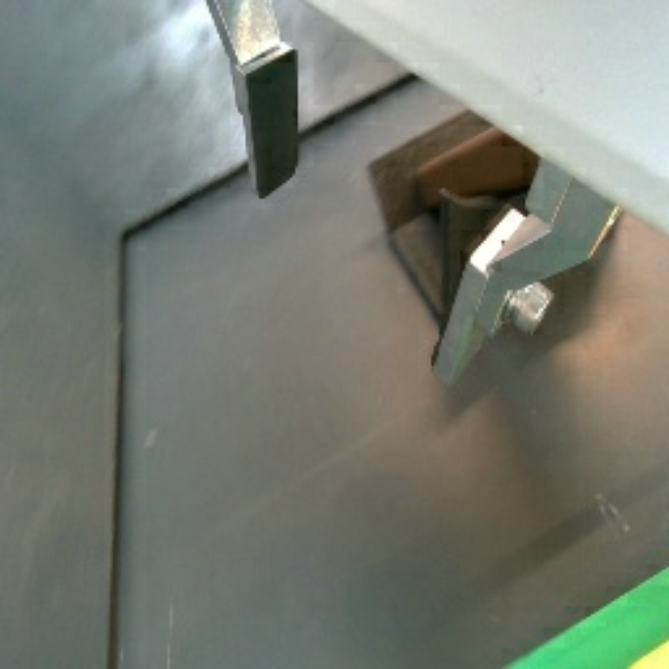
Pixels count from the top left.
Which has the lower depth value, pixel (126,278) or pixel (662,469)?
pixel (662,469)
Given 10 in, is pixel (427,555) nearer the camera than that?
yes
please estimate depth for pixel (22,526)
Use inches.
7.8
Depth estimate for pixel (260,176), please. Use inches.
6.4
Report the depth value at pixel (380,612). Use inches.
7.1
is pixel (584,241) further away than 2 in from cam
yes
